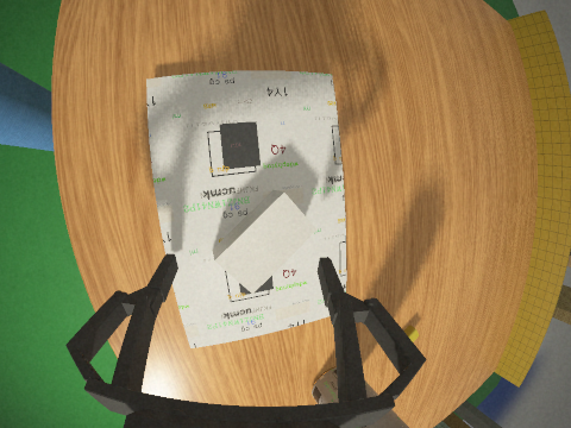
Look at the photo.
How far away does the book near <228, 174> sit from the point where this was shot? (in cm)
15.7 cm.

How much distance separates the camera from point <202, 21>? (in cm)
14.2 cm.

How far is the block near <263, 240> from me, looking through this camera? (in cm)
14.8 cm.

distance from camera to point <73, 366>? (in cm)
79.1 cm.

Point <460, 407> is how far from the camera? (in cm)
121.6 cm.

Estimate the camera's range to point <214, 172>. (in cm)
15.4 cm.

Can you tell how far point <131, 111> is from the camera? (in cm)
13.7 cm.

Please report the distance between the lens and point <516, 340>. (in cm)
43.6 cm.

